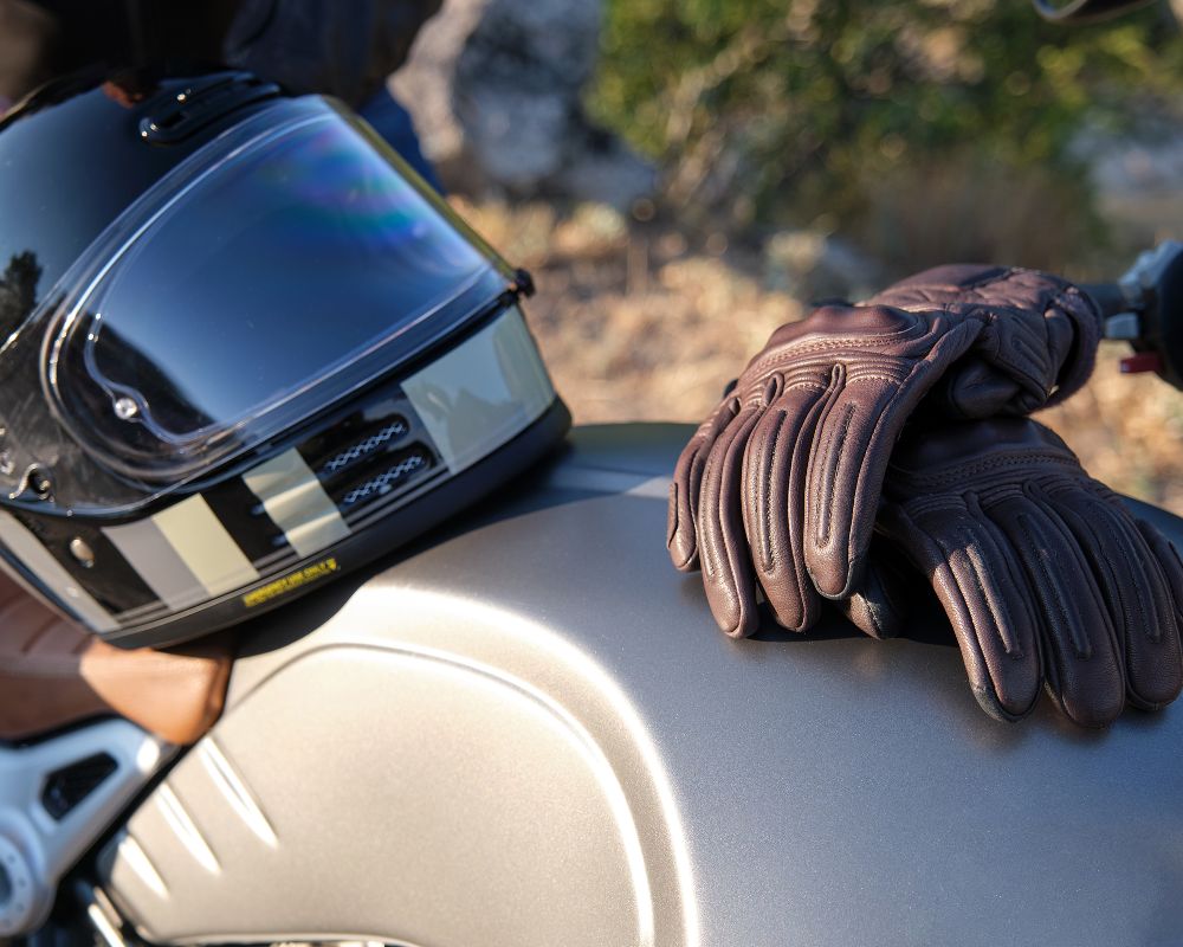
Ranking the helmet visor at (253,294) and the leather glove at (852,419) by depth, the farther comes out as the helmet visor.
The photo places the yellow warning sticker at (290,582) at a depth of 0.761m.
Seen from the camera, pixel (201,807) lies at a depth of 0.771m.
